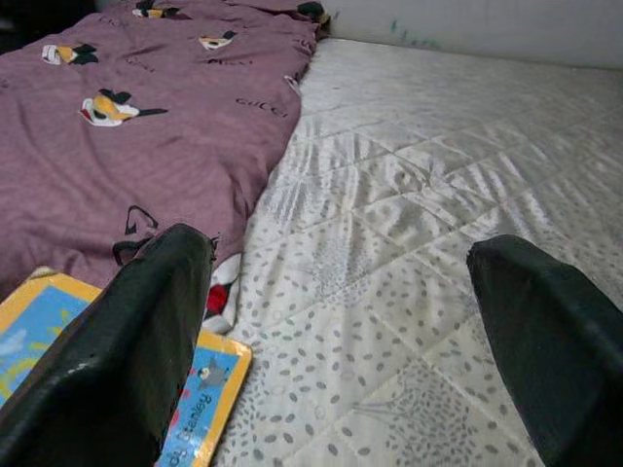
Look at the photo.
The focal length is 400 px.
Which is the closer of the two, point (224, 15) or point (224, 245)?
point (224, 245)

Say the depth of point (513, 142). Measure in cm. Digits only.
73.0

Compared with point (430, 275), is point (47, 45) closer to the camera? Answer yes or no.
no

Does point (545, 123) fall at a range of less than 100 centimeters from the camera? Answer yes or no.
yes

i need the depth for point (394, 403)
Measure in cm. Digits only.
30.3

